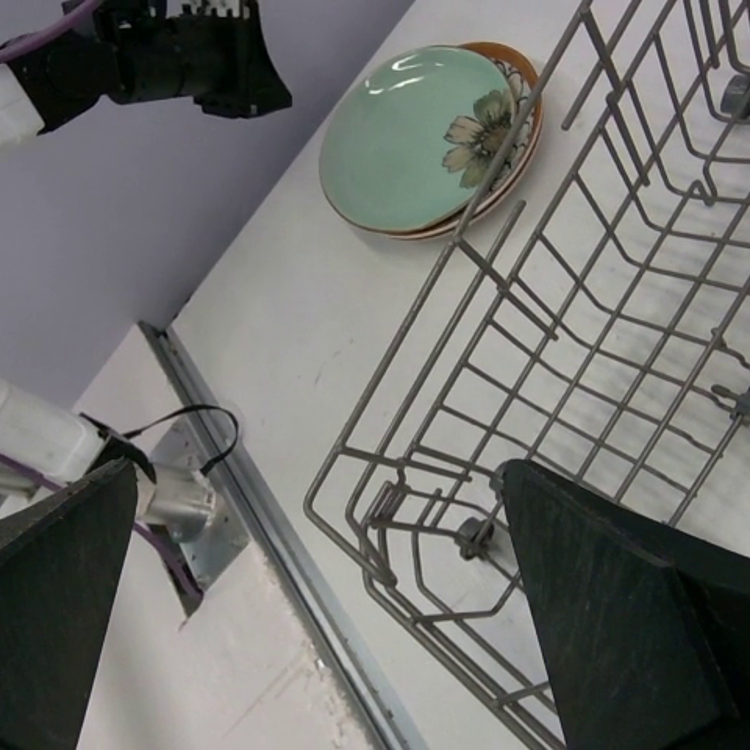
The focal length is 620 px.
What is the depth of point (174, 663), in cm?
64.9
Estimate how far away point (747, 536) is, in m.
0.377
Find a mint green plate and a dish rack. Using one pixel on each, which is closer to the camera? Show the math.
Mint green plate: at (413, 139), depth ≈ 63.3 cm
Dish rack: at (610, 355), depth ≈ 45.7 cm
Depths: 45.7 < 63.3
Closer to the camera: dish rack
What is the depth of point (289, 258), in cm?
72.1
